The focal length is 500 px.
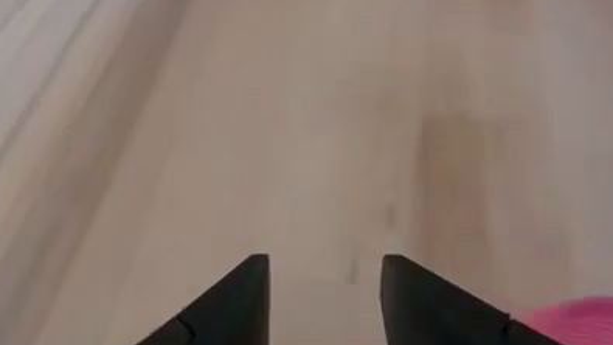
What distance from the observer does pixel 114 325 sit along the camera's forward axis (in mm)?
149

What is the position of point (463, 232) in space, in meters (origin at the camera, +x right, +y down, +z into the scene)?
(0.051, 0.020, 0.164)

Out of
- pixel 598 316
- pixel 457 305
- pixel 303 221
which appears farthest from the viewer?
pixel 303 221

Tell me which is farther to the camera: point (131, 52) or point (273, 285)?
point (131, 52)

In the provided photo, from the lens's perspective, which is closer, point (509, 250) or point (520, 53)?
point (509, 250)

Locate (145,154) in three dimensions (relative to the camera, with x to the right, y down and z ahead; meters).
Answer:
(-0.061, -0.007, 0.189)

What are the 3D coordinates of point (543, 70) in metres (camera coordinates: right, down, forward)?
(0.095, -0.041, 0.206)

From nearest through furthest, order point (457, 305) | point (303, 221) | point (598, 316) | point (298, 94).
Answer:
point (457, 305)
point (598, 316)
point (303, 221)
point (298, 94)

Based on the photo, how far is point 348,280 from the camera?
0.155 m

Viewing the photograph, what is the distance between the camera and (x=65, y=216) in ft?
0.569

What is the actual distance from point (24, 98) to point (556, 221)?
0.697ft

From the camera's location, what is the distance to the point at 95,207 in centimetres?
17.5

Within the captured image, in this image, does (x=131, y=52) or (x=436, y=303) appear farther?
(x=131, y=52)

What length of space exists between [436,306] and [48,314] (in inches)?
4.99

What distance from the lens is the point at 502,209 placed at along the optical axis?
168 mm

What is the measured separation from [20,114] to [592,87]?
0.230 meters

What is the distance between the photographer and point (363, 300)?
0.495 feet

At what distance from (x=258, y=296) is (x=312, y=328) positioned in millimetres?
67

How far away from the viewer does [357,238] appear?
164 millimetres

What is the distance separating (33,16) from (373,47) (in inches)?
6.60

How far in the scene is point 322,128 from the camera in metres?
0.193

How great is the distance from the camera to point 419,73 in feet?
0.684

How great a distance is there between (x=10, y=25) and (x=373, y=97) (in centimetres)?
18.1
